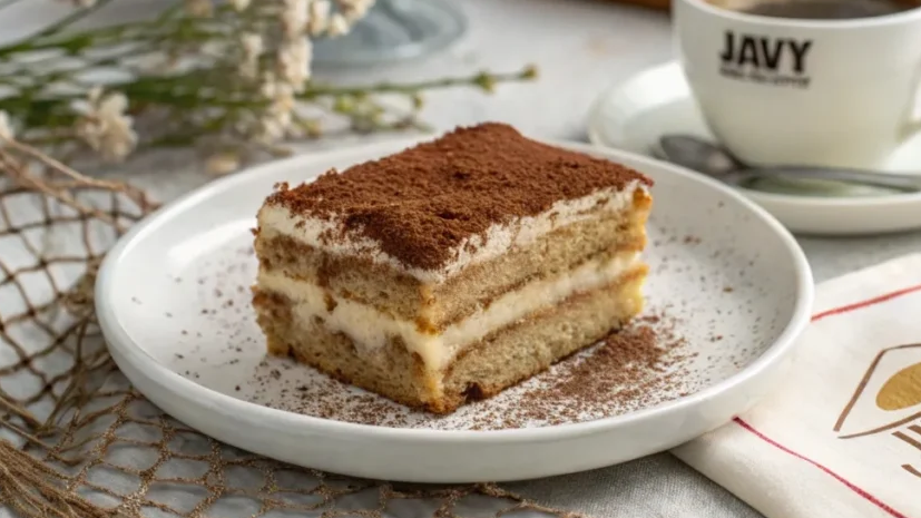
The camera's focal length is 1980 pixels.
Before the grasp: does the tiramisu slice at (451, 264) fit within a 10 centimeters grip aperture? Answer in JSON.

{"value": true}

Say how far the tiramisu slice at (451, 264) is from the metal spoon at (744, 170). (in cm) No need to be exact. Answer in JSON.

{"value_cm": 16}

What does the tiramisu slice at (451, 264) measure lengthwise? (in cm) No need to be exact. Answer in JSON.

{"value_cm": 11}

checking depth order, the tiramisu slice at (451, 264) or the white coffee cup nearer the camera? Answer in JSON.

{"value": "tiramisu slice"}

